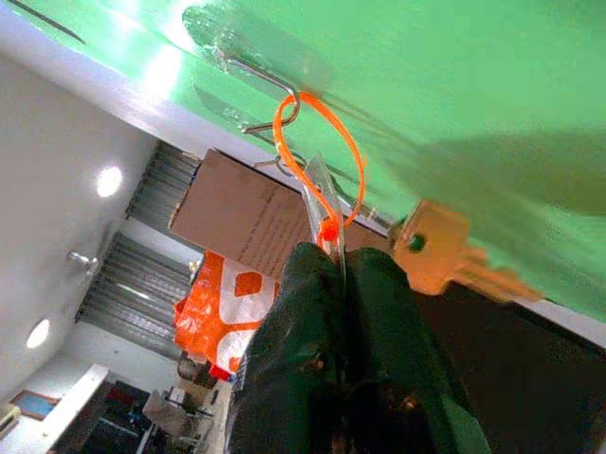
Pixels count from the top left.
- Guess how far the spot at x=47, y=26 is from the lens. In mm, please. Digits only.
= 213
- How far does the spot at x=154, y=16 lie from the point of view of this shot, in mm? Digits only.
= 105
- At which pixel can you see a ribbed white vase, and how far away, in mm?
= Ribbed white vase not visible
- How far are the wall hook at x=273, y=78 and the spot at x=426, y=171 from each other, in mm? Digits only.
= 53
